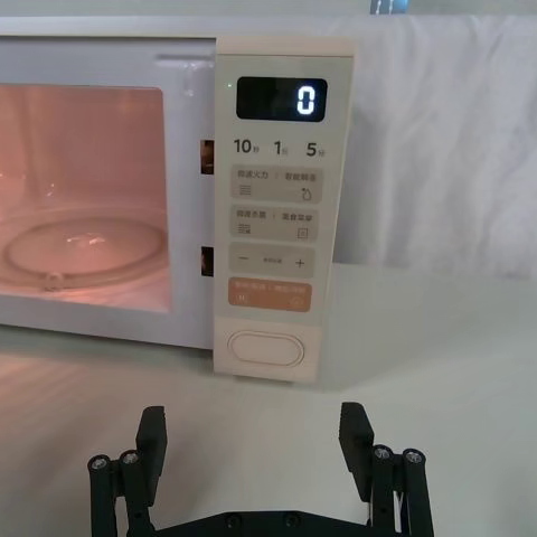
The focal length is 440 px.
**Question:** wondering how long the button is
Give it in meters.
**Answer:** around 0.057 meters

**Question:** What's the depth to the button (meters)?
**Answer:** around 0.333 meters

